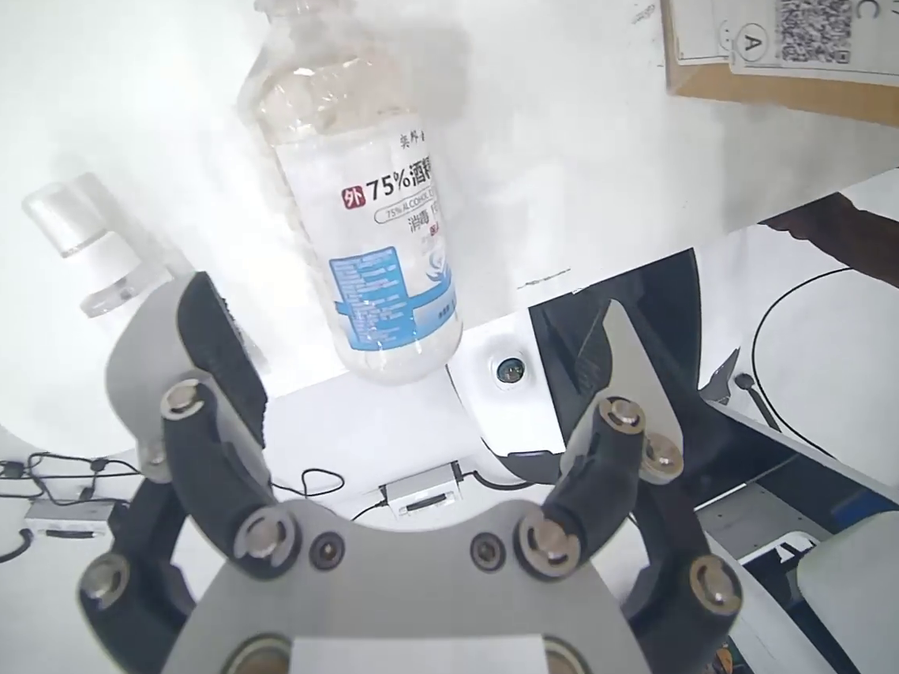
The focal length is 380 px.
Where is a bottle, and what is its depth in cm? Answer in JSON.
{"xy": [325, 98], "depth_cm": 12.2}
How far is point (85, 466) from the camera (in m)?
1.014
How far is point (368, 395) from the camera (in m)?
1.068
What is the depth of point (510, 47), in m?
0.177
